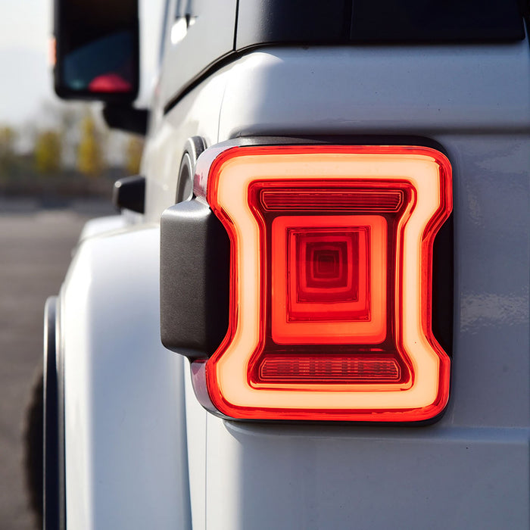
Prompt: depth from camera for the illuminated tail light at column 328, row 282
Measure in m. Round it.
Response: 0.84 m

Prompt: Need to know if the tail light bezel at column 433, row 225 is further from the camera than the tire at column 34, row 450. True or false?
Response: false

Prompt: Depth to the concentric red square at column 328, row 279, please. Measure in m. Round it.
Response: 0.84 m

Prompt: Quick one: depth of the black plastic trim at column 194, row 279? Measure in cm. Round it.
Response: 85 cm

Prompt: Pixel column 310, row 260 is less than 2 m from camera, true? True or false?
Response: true

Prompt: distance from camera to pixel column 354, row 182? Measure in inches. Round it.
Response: 32 in

